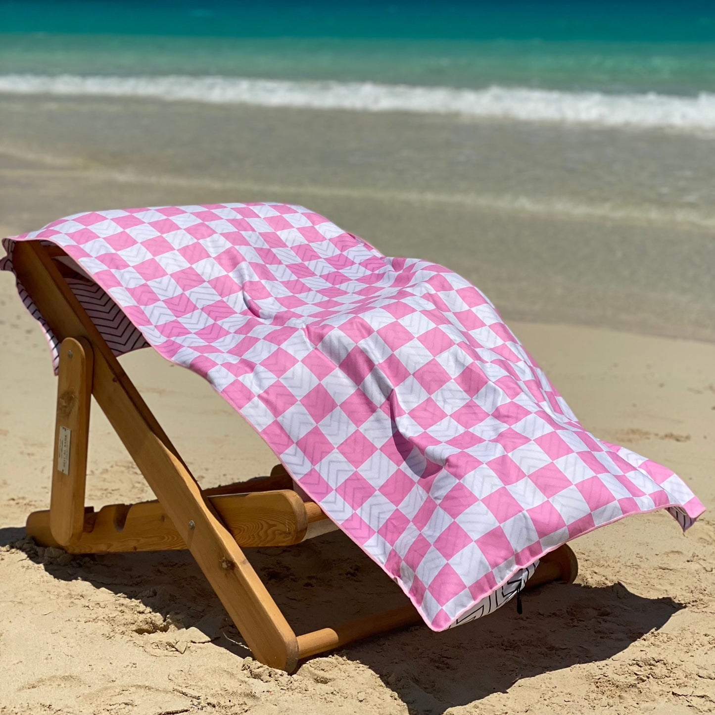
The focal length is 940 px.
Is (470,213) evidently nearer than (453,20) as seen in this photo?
Yes

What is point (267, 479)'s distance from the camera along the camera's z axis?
3307mm

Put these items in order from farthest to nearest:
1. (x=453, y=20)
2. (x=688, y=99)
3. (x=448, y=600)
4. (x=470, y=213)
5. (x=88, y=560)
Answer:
(x=453, y=20) > (x=688, y=99) > (x=470, y=213) > (x=88, y=560) > (x=448, y=600)

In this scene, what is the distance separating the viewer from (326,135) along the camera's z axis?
37.4ft

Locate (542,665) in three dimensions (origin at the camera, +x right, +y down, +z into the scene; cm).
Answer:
(52, 87, 265)

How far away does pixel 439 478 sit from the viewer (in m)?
2.40

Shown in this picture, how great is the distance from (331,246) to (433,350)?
85cm

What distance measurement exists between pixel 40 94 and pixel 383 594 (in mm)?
13991

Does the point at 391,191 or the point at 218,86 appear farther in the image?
the point at 218,86

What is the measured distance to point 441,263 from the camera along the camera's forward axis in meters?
6.61

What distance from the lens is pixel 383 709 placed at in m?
2.41

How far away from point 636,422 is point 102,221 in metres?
2.66

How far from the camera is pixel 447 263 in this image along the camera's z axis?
6.62 metres

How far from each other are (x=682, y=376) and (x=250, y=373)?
2980 millimetres

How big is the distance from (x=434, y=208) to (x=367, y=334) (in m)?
5.71

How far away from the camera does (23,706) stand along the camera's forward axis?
7.78 feet

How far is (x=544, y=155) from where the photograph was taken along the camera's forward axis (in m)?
10.0

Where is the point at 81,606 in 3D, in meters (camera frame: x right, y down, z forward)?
(-0.84, 0.76, 2.86)

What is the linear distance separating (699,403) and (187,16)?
2805cm

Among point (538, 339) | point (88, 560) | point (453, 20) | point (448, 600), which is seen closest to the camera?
point (448, 600)

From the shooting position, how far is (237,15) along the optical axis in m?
30.0

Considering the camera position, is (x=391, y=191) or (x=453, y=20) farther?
(x=453, y=20)

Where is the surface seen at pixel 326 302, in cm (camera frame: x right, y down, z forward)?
(-10, -17, 292)
